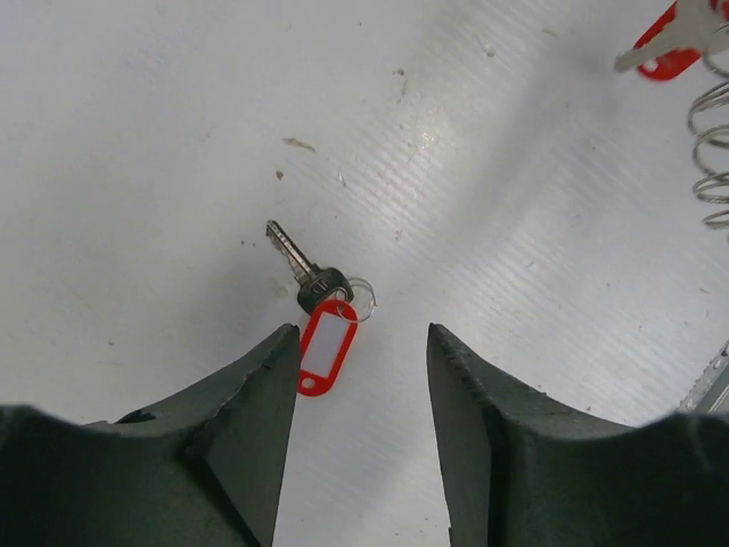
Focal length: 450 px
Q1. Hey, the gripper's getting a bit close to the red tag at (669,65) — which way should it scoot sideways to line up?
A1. right

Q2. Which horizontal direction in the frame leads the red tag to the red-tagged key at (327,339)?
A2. left

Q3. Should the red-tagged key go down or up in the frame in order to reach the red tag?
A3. up

